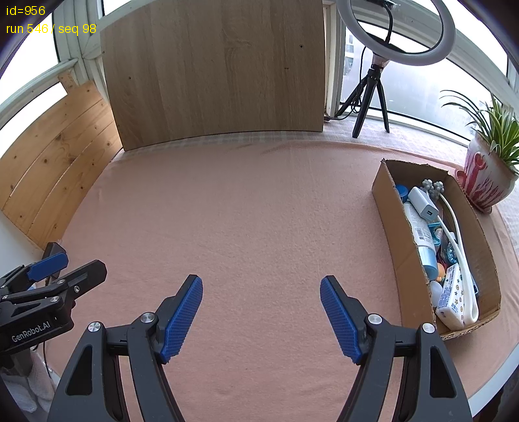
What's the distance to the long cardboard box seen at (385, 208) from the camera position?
The photo places the long cardboard box seen at (385, 208) at a depth of 9.7 inches.
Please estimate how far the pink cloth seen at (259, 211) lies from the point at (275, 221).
Measured in 3D, the distance from the pink cloth seen at (259, 211) to the point at (275, 221) is 1.2 inches.
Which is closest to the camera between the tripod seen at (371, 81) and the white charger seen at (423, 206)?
Of the white charger seen at (423, 206) and the tripod seen at (371, 81), the one nearer the lens is the white charger.
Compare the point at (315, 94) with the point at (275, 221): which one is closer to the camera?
Measured from the camera, the closer of the point at (315, 94) and the point at (275, 221) is the point at (275, 221).
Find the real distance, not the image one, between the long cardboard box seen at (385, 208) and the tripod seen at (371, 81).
The distance of the long cardboard box seen at (385, 208) from the tripod seen at (371, 81) is about 12.7 inches.
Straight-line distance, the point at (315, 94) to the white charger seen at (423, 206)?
Straight-line distance, the point at (315, 94) to the white charger seen at (423, 206): 12.6 inches.
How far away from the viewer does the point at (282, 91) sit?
The photo places the point at (282, 91) at a depth of 14.3 inches.
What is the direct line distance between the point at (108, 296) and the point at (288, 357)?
The vector from the point at (108, 296) to the point at (288, 357) has a length of 10.2 inches.
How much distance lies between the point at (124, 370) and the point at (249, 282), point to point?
Taking depth into account, the point at (124, 370) and the point at (249, 282) are 8.3 inches apart.
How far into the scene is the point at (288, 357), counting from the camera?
In this image, the depth of the point at (288, 357) is roughly 6.9 inches.
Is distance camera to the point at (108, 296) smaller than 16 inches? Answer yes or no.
Yes.
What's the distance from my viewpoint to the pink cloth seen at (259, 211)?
Seen from the camera, the pink cloth seen at (259, 211) lies at a depth of 11.4 inches.
